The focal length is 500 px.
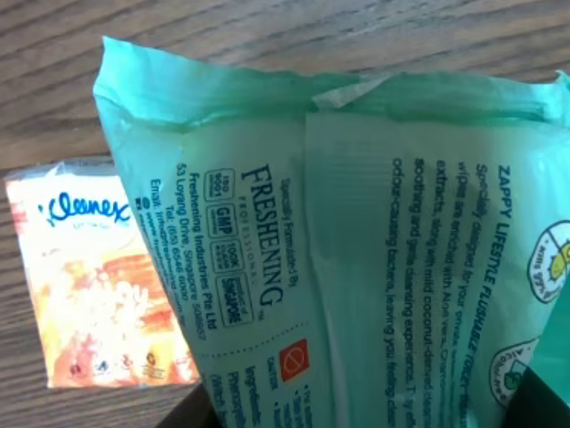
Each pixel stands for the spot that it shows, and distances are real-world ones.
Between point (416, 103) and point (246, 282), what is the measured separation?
36 millimetres

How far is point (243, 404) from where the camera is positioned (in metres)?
0.078

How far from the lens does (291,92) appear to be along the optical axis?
7.4 cm

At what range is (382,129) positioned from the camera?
0.068 meters

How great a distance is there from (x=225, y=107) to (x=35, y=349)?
0.570ft

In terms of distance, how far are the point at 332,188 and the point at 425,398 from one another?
0.037 meters

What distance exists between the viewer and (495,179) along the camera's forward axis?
67mm

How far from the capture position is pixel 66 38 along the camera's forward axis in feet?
0.583

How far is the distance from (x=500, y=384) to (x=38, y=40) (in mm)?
178

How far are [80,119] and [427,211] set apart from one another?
14.9 centimetres

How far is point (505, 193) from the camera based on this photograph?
6.7 cm

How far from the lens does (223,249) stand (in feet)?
0.244

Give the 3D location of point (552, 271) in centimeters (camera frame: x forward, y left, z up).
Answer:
(7.0, -4.0, -0.9)

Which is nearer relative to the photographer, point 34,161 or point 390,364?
point 390,364

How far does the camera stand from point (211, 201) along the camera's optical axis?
0.072 m

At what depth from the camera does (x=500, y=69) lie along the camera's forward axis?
6.42 inches

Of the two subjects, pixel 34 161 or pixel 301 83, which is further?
pixel 34 161

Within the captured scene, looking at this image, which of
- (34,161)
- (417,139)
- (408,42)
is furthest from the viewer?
(34,161)

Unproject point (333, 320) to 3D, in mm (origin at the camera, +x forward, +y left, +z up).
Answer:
(78, -8, -17)

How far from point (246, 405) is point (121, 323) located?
10.8 cm

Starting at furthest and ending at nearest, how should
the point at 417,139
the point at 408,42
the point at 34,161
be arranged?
the point at 34,161
the point at 408,42
the point at 417,139

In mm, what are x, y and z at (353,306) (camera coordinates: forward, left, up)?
(76, -11, -14)

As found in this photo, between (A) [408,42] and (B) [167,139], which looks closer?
(B) [167,139]
